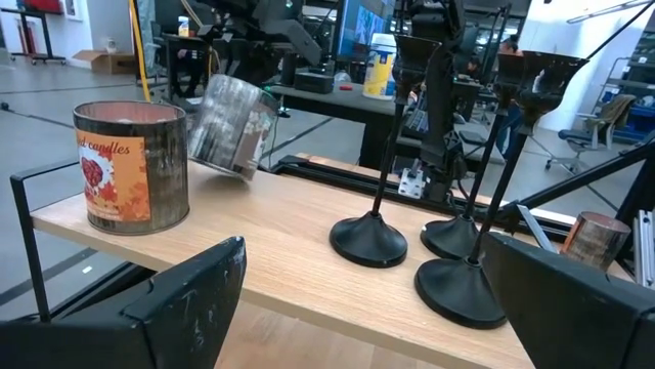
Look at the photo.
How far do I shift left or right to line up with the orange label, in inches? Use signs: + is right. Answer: -6.3
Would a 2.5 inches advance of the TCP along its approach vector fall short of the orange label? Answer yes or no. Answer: Yes
